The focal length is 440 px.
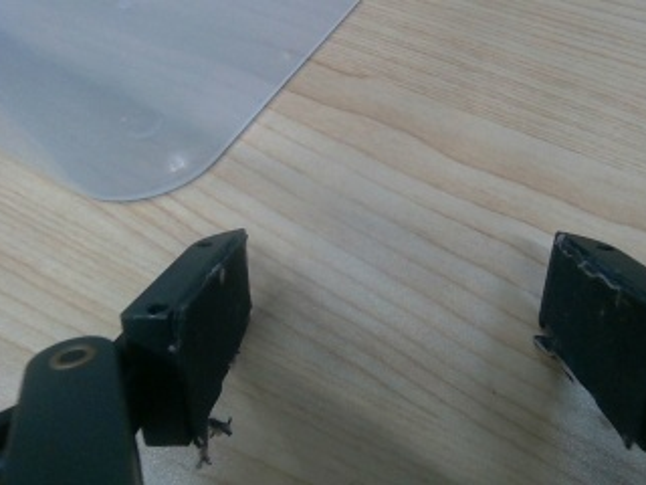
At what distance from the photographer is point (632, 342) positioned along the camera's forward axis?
70 millimetres

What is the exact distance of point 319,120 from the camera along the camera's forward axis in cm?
16.3

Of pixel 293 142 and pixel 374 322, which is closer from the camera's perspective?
pixel 374 322

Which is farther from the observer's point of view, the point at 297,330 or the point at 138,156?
the point at 138,156

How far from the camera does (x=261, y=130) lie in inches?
6.49

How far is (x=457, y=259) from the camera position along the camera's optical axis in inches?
5.43

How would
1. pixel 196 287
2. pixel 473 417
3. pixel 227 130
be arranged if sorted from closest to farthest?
1. pixel 196 287
2. pixel 473 417
3. pixel 227 130

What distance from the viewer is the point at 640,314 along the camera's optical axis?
6.8 centimetres

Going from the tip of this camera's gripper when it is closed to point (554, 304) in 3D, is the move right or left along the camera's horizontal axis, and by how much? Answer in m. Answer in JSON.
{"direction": "right", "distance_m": 0.035}

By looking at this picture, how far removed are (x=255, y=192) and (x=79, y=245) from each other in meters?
0.063

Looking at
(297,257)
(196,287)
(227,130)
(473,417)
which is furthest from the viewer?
(227,130)

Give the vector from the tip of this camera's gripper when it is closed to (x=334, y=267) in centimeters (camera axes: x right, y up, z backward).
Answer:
(-1.3, -0.2, -3.0)

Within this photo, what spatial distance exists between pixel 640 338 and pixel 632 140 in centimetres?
11.0

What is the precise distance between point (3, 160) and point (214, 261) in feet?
0.454

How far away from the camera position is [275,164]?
0.159m

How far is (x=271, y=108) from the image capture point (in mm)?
169

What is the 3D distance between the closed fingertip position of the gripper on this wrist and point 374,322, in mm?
29

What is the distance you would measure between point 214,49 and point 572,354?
170 mm

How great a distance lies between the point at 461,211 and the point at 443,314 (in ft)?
0.117

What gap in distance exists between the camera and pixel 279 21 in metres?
0.185

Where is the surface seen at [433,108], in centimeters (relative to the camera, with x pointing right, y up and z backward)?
(4.1, 5.0, -16.0)

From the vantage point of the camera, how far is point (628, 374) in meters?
0.071

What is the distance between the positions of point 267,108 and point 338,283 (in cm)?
7.5

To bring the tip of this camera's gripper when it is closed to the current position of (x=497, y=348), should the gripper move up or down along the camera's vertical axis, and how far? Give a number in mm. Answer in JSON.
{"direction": "down", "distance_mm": 25}

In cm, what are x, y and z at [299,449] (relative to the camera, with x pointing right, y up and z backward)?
(-0.6, -5.8, -12.4)

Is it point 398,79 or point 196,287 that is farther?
point 398,79

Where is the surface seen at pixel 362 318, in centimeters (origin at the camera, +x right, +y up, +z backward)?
(1.2, -2.3, -13.5)
